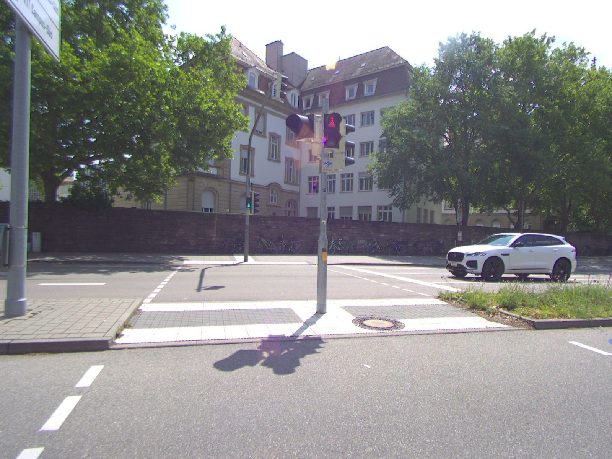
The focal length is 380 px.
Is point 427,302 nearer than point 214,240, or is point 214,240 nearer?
point 427,302

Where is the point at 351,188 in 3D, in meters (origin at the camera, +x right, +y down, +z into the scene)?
(4.91, -4.22, 40.80)

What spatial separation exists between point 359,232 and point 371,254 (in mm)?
2856

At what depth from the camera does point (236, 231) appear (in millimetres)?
22360

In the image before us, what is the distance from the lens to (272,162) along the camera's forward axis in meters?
42.2

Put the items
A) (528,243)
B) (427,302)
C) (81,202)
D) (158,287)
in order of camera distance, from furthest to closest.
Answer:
(81,202)
(528,243)
(158,287)
(427,302)

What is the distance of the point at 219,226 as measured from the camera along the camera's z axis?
72.1 ft

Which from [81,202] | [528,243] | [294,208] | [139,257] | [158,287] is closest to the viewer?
[158,287]

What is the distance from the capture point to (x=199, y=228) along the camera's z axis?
21.5 meters

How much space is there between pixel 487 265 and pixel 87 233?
18672 millimetres

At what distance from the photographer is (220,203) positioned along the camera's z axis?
36.2 metres

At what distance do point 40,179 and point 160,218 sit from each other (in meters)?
7.25

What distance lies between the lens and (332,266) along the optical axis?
16063 millimetres

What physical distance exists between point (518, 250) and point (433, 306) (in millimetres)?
7934

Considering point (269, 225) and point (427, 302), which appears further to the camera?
point (269, 225)

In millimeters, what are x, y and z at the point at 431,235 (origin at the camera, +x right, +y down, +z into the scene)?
(9451, 413, 28422)

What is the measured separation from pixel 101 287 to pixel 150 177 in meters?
16.0

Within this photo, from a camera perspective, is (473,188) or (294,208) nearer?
(473,188)

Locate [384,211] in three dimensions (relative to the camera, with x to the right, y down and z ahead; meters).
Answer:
(8.01, -1.79, 38.63)

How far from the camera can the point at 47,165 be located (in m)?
21.2

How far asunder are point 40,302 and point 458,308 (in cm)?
688

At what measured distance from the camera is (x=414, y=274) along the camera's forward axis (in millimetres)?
12741

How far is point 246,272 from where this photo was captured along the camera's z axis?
489 inches
